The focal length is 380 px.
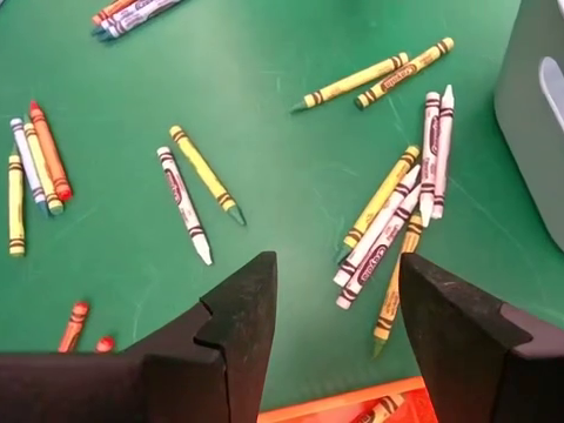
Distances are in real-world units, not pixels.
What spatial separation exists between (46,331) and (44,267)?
0.045 meters

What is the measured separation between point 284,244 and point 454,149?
12.8cm

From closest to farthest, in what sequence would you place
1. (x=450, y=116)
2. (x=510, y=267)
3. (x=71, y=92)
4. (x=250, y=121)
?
(x=510, y=267)
(x=450, y=116)
(x=250, y=121)
(x=71, y=92)

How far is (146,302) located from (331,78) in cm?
20.3

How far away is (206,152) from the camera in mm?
281

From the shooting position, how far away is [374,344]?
22.7 cm

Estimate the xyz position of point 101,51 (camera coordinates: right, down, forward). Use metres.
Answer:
(-0.147, -0.132, 0.323)

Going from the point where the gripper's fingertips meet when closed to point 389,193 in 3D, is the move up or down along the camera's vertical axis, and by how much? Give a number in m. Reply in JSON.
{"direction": "up", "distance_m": 0.029}

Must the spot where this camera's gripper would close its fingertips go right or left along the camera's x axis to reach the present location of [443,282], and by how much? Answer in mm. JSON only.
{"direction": "right", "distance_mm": 17}

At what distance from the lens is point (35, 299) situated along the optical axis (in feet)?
0.928

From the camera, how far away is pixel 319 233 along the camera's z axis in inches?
9.86

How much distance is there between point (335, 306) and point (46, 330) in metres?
0.201

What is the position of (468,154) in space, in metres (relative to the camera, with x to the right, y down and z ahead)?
(0.122, -0.037, 0.241)

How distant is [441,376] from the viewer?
80mm

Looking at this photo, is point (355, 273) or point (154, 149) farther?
point (154, 149)

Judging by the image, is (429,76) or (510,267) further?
(429,76)

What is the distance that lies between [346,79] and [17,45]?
0.941ft

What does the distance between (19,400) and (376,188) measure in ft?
0.760

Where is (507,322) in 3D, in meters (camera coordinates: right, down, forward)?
(0.040, 0.020, 0.065)

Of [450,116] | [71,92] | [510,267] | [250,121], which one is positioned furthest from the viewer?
[71,92]

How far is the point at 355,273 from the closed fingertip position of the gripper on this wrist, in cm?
12.9

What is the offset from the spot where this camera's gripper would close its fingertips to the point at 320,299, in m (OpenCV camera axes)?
(0.005, 0.037, 0.132)

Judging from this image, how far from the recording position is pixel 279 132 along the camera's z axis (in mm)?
273

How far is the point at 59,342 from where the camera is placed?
0.271m

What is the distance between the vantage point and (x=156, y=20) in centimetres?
31.9

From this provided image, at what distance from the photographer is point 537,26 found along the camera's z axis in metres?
0.154

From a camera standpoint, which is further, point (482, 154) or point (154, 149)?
point (154, 149)
